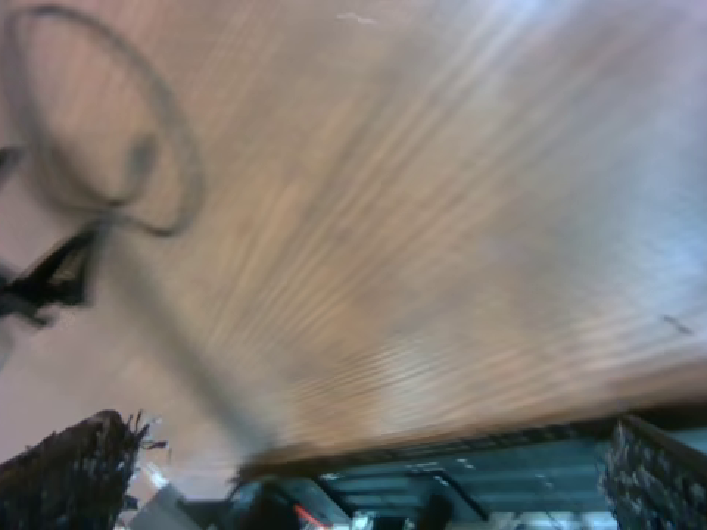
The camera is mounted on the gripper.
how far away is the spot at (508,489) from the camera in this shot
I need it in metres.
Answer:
0.308 m
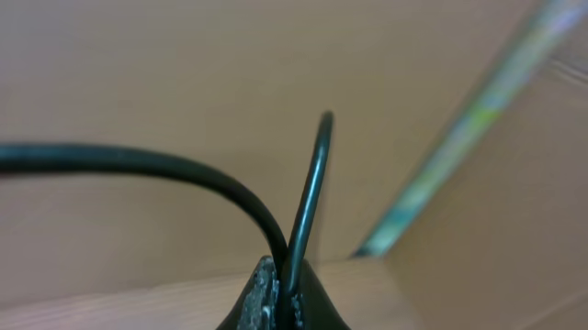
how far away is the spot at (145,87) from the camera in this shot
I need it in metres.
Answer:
0.261 m
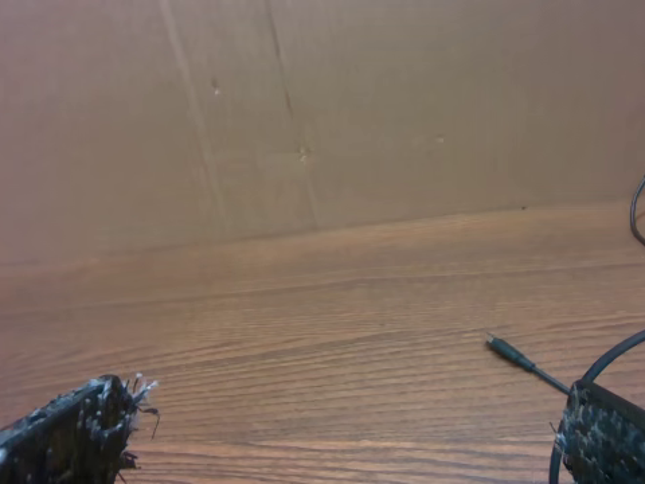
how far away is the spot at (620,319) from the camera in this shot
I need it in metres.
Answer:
0.349 m
